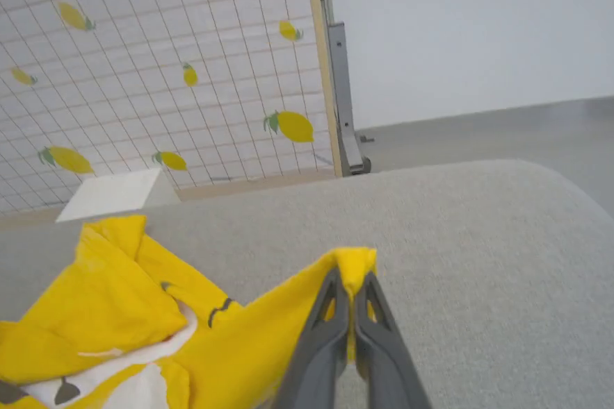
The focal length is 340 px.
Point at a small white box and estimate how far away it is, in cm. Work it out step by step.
Location: (131, 191)
Edges: (69, 200), (170, 185)
Apparent span = √((170 - 69)² + (200 - 185)²) = 102 px
Actual span ≈ 25.0 cm
Distance from the camera = focal length × actual span / apparent span = 340 × 25.0 / 102 = 83.3 cm
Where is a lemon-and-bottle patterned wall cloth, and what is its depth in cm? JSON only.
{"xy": [59, 90], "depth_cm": 74.6}
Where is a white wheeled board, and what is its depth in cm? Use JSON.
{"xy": [452, 55], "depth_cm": 94.8}
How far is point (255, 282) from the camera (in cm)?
31.9
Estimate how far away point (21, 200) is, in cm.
94.5
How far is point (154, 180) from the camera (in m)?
0.88
